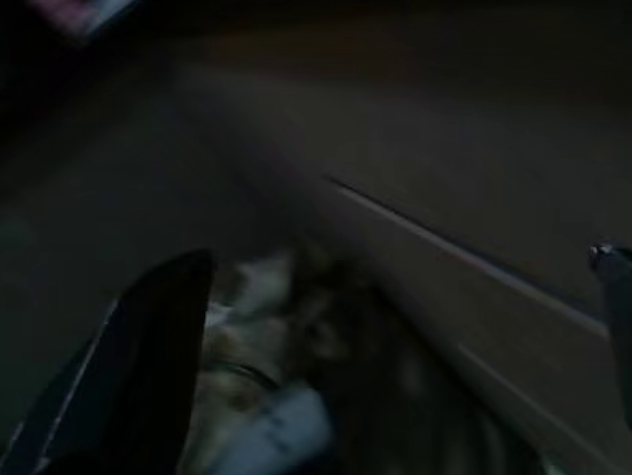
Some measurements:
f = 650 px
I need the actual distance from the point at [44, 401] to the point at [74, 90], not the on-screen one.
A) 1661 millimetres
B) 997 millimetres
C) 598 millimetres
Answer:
B) 997 millimetres
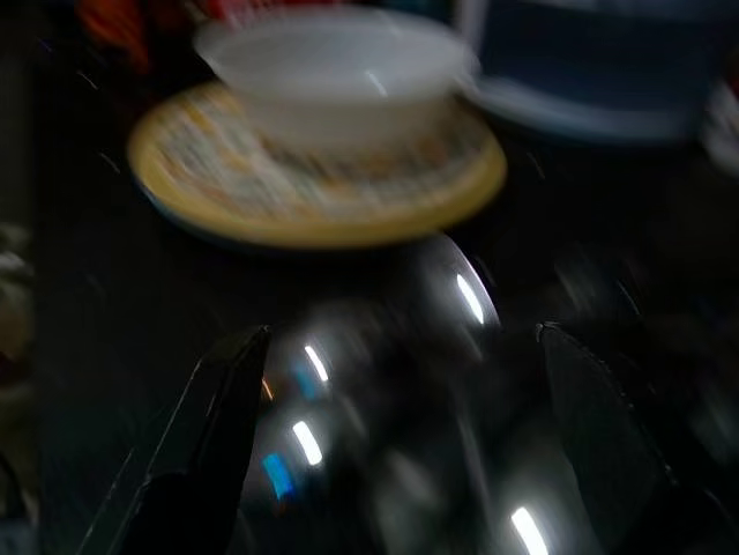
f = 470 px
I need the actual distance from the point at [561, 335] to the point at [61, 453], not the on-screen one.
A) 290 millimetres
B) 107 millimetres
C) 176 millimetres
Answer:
C) 176 millimetres
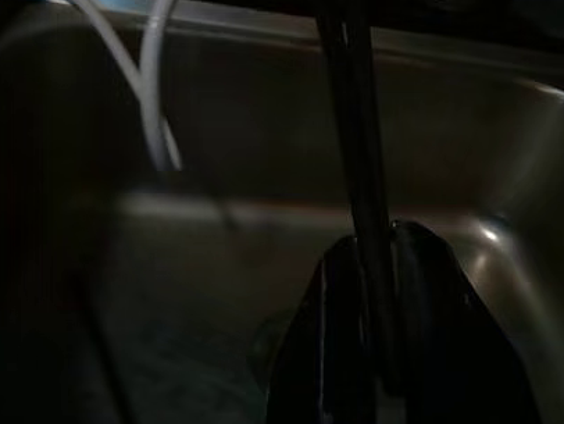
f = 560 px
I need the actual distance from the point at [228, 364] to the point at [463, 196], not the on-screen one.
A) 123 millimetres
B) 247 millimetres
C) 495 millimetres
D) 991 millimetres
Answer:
B) 247 millimetres
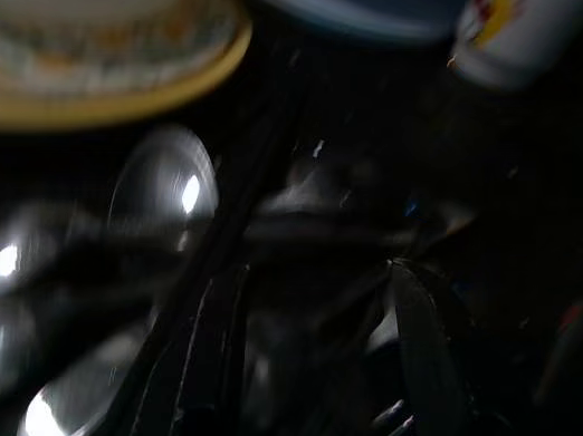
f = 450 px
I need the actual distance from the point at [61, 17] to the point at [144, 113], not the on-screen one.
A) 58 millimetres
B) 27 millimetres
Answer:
A) 58 millimetres
